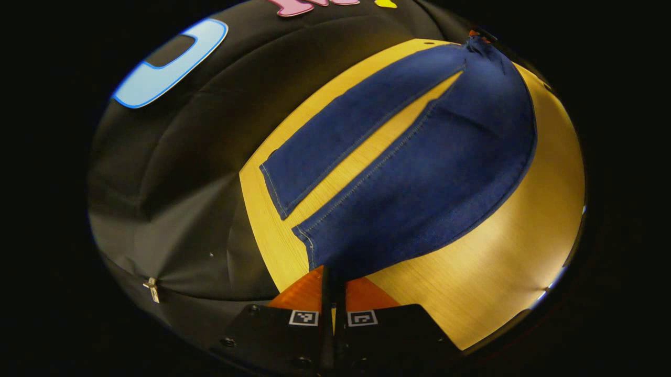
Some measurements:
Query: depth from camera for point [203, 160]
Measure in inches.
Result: Approximately 15.5 inches.
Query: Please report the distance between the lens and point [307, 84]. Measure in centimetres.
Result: Depth: 45.2 centimetres.
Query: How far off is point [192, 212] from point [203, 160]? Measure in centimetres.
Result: approx 20.4 centimetres
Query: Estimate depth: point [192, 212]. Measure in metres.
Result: Roughly 0.409 metres from the viewpoint.
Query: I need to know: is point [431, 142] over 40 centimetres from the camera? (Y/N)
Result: N
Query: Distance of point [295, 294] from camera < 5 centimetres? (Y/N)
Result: N
